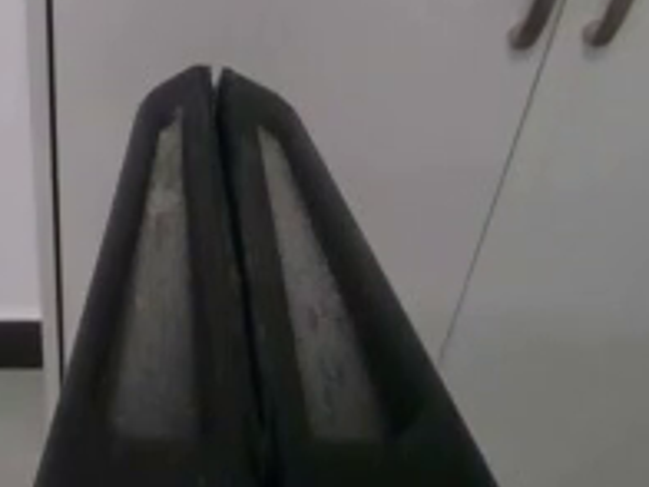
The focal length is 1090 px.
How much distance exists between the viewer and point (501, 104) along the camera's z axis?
642 mm

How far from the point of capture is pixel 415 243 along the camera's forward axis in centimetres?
71.8

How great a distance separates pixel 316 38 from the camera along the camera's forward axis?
57.4 cm

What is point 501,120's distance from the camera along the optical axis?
2.136 feet

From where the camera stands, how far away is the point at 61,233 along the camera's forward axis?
628 millimetres

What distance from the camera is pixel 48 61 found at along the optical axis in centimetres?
52.4

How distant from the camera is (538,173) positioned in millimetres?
692

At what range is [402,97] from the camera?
62.0 centimetres

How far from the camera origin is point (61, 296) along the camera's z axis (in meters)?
0.652
